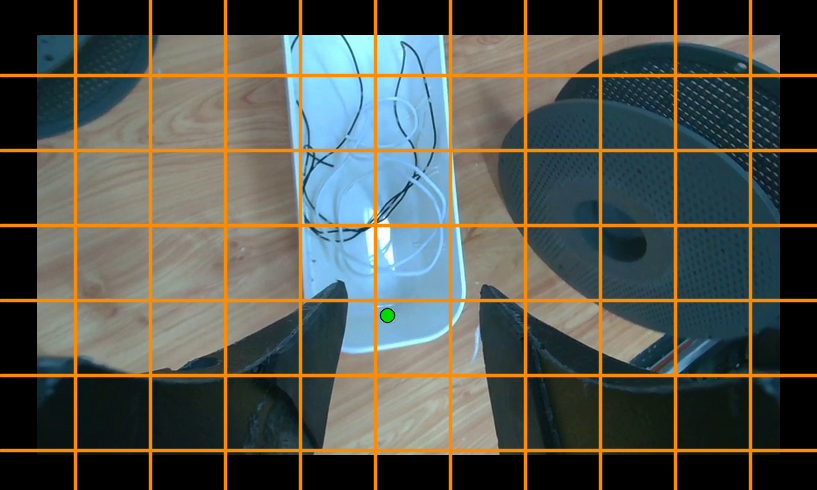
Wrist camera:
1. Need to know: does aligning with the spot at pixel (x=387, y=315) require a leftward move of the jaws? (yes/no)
Yes
